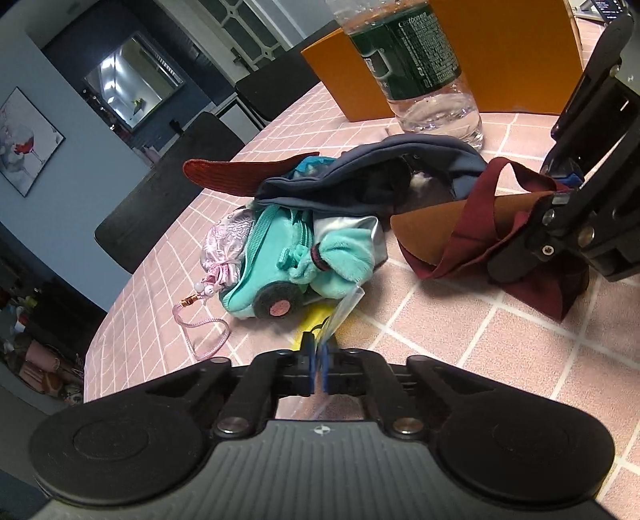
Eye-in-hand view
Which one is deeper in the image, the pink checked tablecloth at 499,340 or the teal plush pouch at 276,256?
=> The farther one is the teal plush pouch.
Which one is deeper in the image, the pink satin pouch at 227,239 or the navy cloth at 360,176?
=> The farther one is the pink satin pouch.
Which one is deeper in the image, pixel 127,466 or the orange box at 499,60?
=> The farther one is the orange box at 499,60.
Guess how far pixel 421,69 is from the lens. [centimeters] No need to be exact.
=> Estimated at 15 cm.
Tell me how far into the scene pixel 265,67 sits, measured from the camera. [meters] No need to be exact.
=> 0.71 m from the camera.
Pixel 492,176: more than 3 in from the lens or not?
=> Yes
